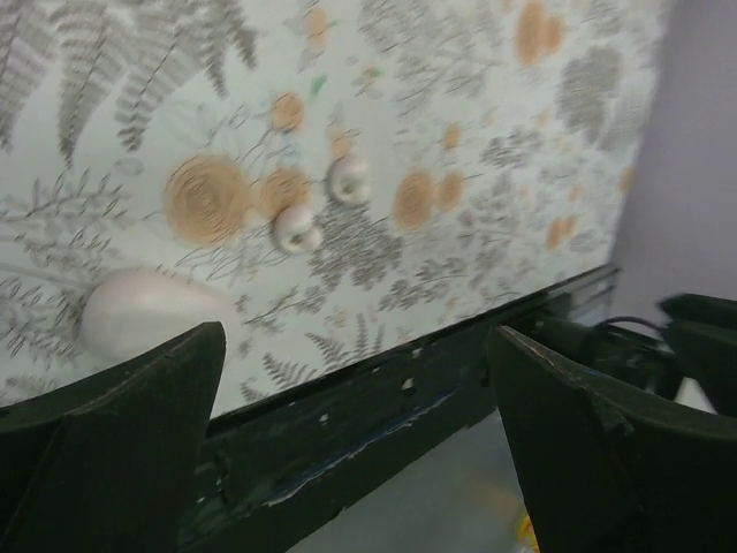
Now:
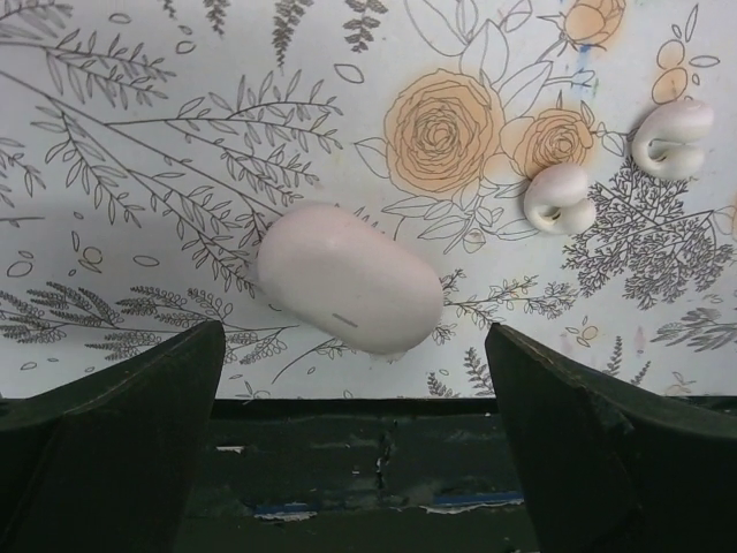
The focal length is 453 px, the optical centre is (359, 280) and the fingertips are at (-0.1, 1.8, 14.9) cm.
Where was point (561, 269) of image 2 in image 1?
[310, 277]
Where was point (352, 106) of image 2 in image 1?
[135, 191]
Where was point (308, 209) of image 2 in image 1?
[115, 277]
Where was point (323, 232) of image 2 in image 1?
[133, 292]
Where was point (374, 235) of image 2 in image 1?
[174, 285]
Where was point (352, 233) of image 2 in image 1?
[157, 287]
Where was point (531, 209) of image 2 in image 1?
[280, 240]
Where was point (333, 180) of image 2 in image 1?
[131, 249]
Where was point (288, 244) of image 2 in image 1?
[106, 309]
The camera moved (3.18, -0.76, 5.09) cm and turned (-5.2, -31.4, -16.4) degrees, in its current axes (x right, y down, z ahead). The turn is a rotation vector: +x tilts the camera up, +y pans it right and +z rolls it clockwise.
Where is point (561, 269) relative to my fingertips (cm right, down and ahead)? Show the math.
Same point in image 1: (310, 277)
Lens distortion: small
Corrected for the turn = (310, 277) rotated by (5.2, 31.4, 16.4) degrees = (579, 256)
Parallax in x = 579 - 561 = 18 px
Pixels from centre = 579 - 359 = 220 px
Depth = (focal length * move right - pixels from centre * move ahead) / parallax = (453 * 3.18 - 220 * 5.09) / 18 = (1440.54 - 1119.8) / 18 = 320.74 / 18 = 17.8 cm
Right of the camera = (x - centre x) * depth / focal length = (561 - 359) * 17.8 / 453 = 7.9 cm
Down from the camera = (y - centre y) * depth / focal length = (269 - 280) * 17.8 / 453 = -0.4 cm
Offset = (right, down, depth) - fingertips = (7.9, -0.4, 17.8) - (-0.1, 1.8, 14.9) = (8.0, -2.2, 2.9) cm
Would closing now pinch that exact spot? no
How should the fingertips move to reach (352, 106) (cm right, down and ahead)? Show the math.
Same point in image 1: (135, 191)
Lens distortion: small
Corrected for the turn = (135, 191) rotated by (5.2, 31.4, 16.4) degrees = (431, 135)
Parallax in x = 431 - 352 = 79 px
Pixels from centre = 431 - 359 = 72 px
Depth = (focal length * move right - pixels from centre * move ahead) / parallax = (453 * 3.18 - 72 * 5.09) / 79 = (1440.54 - 366.48) / 79 = 1074.06 / 79 = 13.6 cm
Right of the camera = (x - centre x) * depth / focal length = (352 - 359) * 13.6 / 453 = -0.2 cm
Down from the camera = (y - centre y) * depth / focal length = (106 - 280) * 13.6 / 453 = -5.2 cm
Offset = (right, down, depth) - fingertips = (-0.2, -5.2, 13.6) - (-0.1, 1.8, 14.9) = (-0.1, -7.0, -1.3) cm
Would closing now pinch that exact spot? no
